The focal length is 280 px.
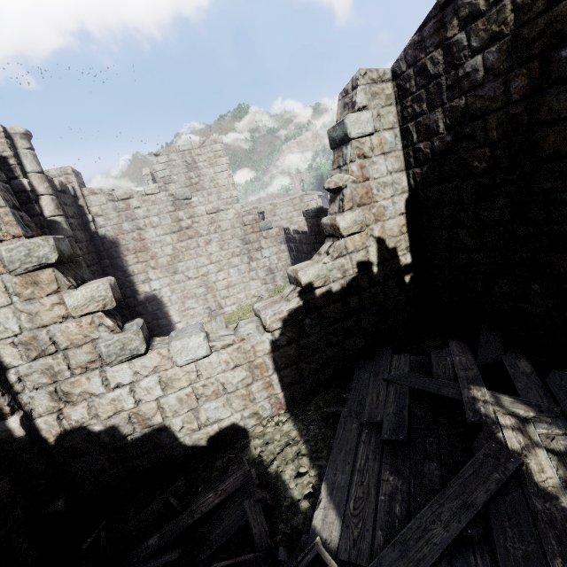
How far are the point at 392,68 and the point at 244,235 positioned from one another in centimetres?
992

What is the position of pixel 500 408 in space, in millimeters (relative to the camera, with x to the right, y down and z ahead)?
(3285, 1893, 4281)

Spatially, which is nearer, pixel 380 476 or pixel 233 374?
pixel 380 476

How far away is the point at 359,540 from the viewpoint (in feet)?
10.9

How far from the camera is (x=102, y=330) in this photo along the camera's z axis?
15.9 feet

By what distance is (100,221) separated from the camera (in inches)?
493

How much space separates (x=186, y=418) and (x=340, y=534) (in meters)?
3.34

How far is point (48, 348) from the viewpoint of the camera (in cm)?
462

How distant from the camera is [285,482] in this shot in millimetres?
4602

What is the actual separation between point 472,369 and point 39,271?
759 cm

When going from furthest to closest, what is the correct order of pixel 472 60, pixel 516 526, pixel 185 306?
pixel 185 306, pixel 472 60, pixel 516 526

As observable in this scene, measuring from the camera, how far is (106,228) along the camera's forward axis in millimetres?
12625

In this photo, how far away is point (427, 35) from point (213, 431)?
863cm

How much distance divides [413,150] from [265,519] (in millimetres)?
7365

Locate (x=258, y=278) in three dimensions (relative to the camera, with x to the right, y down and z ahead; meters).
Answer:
(-1.36, -0.26, 15.30)

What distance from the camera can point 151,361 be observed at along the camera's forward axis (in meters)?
5.17

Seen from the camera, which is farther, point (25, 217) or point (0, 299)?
point (25, 217)

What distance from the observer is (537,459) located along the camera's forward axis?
3.51 m

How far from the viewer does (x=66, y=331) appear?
468cm

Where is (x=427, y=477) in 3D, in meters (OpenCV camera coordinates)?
(1.91, 2.56, 3.75)

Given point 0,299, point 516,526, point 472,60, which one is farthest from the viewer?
point 472,60

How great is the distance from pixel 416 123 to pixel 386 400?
5.67m

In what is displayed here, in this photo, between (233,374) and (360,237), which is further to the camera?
(360,237)
